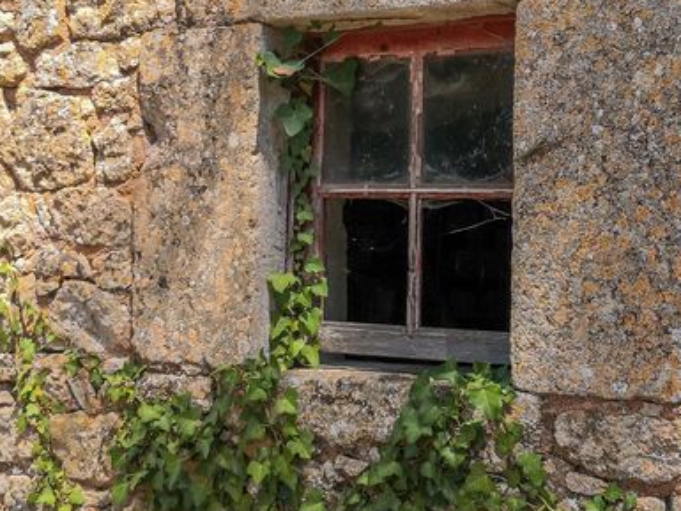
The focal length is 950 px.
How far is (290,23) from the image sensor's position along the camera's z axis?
2.69 m

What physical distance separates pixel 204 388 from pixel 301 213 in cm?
57

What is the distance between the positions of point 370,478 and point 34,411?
1132 mm

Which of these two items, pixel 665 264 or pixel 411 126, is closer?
pixel 665 264

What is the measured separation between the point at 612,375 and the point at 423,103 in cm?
94

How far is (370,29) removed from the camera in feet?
8.81

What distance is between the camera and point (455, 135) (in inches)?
104

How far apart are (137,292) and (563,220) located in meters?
1.27

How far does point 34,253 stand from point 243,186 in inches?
30.5

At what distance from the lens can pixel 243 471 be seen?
8.60 feet

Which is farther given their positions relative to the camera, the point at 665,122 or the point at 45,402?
the point at 45,402

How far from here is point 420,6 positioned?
2.47 meters

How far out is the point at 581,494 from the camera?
88.7 inches

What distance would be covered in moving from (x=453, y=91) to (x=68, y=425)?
1523 mm

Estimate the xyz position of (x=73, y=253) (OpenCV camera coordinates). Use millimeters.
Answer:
(-814, -6, 2932)

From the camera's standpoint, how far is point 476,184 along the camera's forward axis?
8.52 ft

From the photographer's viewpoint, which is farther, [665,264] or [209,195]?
[209,195]

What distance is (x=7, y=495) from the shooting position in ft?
9.89

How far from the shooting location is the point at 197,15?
2758mm

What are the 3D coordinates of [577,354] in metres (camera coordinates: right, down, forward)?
(0.57, 0.24, 2.26)

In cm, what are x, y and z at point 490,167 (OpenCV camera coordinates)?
(41, -24, 259)
